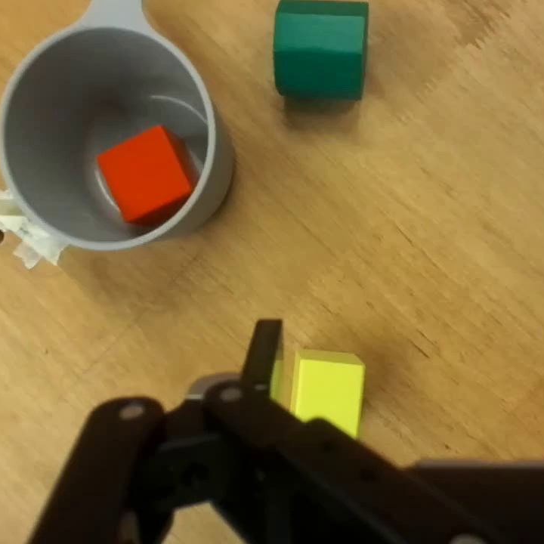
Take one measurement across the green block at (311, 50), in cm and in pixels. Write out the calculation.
Physical size ≈ 3.8 cm
Endpoints: (272, 49), (365, 53)
Size in pixels = sqrt((365 - 272)^2 + (53 - 49)^2) = 93 px
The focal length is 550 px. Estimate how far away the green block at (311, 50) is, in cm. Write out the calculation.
Depth = focal length * physical size / size in pixels = 550 * 3.8 / 93 = 22.5 cm
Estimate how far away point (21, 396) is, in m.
0.28
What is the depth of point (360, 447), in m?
0.09
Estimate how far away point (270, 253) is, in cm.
26.7
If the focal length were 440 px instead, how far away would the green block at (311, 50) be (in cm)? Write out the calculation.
Depth = focal length * physical size / size in pixels = 440 * 3.8 / 93 = 18.0 cm
